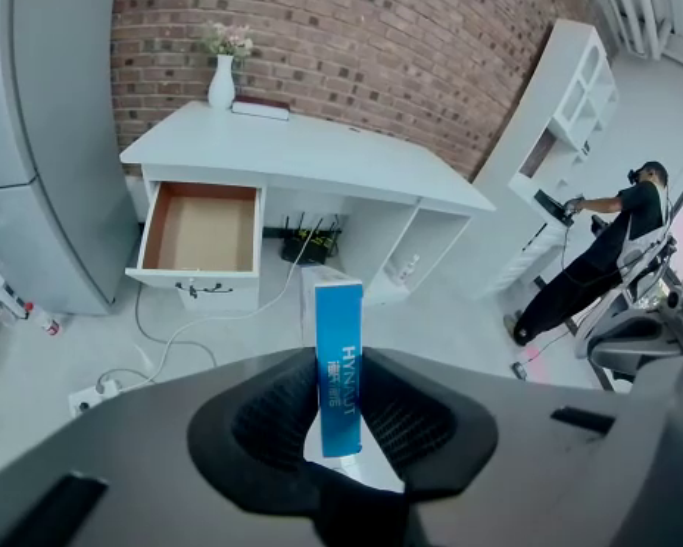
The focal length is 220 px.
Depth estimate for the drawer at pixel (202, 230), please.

61.9 centimetres

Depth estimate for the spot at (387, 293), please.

129.2 centimetres

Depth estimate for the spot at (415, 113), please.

104.3 centimetres

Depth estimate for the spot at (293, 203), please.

115.9 centimetres

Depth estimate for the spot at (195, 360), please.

83.7 centimetres

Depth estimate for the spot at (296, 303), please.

116.9 centimetres

